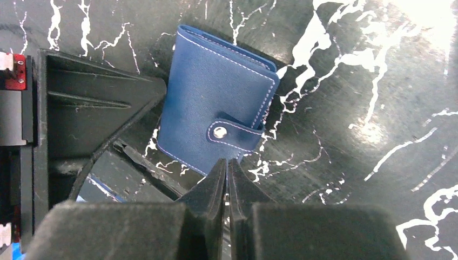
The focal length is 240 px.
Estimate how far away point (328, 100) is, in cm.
15.4
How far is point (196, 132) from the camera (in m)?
0.182
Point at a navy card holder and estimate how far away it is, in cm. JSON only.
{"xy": [223, 79], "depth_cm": 15.4}
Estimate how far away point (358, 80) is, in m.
0.142
